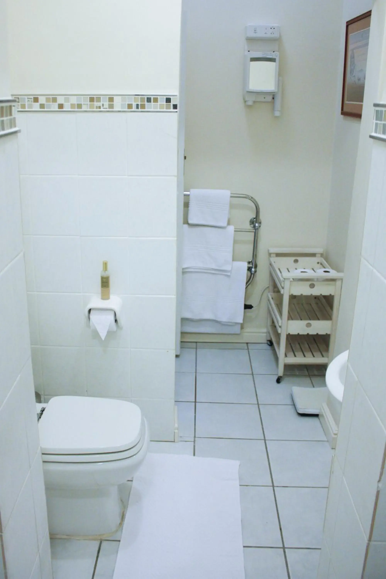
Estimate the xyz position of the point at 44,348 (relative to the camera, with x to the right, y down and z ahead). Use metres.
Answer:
(-0.68, 0.27, 2.46)

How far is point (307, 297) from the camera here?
3.45m

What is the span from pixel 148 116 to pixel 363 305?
1.27 meters

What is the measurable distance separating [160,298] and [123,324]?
0.69 feet

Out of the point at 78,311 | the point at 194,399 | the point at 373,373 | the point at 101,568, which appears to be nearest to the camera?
the point at 373,373

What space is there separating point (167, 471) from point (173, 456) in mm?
112

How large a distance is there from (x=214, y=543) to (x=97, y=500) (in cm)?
47

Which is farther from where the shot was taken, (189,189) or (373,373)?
(189,189)

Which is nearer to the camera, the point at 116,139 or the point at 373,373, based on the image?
the point at 373,373

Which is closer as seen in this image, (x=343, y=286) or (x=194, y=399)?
(x=343, y=286)

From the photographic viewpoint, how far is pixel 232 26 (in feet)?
10.1

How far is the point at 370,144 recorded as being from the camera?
212 centimetres

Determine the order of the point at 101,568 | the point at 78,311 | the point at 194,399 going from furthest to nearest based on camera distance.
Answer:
the point at 194,399, the point at 78,311, the point at 101,568

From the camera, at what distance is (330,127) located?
3246 mm

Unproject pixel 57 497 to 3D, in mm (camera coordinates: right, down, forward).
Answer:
(-505, 775, 2016)

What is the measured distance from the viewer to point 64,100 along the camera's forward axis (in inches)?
83.4

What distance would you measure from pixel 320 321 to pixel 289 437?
72cm

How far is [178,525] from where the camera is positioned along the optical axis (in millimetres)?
2115

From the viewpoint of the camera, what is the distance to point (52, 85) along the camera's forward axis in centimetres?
211

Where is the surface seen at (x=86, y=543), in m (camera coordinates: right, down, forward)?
(-0.40, 0.96, 2.04)

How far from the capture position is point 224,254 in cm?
332

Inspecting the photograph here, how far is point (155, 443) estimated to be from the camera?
8.52 ft

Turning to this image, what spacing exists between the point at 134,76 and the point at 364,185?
1005 millimetres
